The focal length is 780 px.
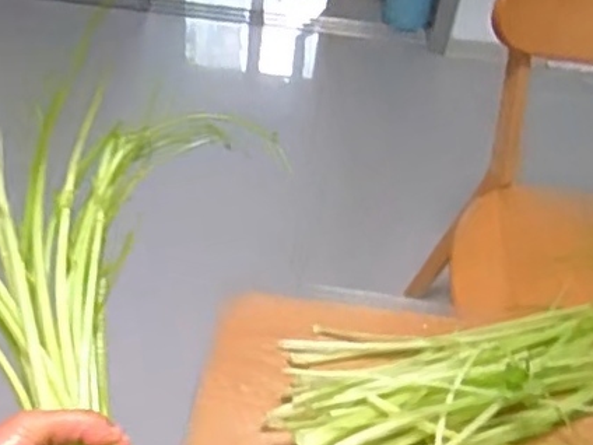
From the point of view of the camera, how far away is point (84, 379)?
1.573 feet

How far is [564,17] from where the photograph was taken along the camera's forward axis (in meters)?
1.196

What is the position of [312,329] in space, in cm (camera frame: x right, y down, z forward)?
(1.5, 10.1, 73.4)

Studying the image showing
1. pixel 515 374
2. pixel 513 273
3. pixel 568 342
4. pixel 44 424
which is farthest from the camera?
pixel 513 273

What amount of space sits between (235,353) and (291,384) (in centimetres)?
7.2

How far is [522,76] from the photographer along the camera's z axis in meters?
1.245

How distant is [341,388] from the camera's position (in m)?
0.657

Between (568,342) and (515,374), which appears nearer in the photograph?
(515,374)

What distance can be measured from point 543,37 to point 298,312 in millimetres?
673

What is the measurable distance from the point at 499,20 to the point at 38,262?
882 mm

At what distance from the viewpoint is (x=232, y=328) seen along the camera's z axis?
733 millimetres

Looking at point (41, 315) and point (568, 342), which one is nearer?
point (41, 315)

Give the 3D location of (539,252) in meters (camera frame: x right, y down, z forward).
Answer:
(0.395, 0.051, 1.324)

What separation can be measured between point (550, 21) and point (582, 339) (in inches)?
24.33

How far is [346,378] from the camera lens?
2.162 ft

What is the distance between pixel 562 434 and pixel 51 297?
456 mm

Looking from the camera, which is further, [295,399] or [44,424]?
[295,399]

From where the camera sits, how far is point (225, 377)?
2.297 ft

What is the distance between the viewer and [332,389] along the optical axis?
2.157 feet

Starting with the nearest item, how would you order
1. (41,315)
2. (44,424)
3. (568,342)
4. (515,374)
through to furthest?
(44,424)
(41,315)
(515,374)
(568,342)

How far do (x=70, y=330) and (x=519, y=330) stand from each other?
426 millimetres

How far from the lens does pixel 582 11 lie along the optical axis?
1199mm

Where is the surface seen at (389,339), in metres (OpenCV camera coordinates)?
(0.085, 0.108, 0.727)
